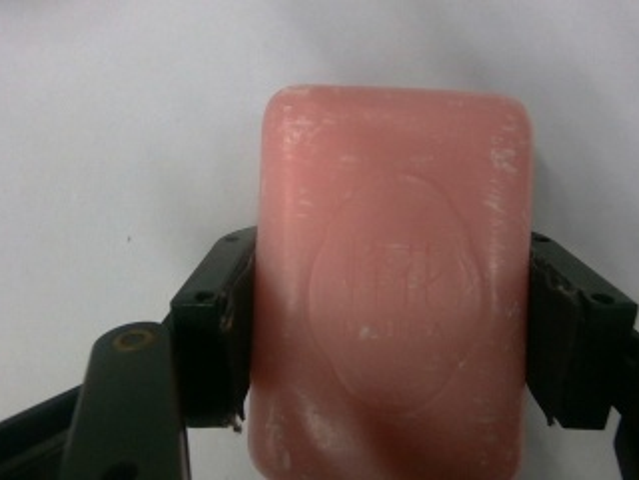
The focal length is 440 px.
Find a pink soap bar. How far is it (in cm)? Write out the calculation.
Location: (394, 215)
Edge pixels: (257, 280), (526, 290)
Apparent span = sqrt((526 - 257)^2 + (290 - 280)^2) = 269 px
Actual span ≈ 4.6 cm
Depth = focal length * actual span / apparent span = 440 * 4.6 / 269 = 7.5 cm
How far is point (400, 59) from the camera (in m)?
0.110
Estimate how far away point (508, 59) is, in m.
0.110
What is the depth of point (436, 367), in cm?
7.0
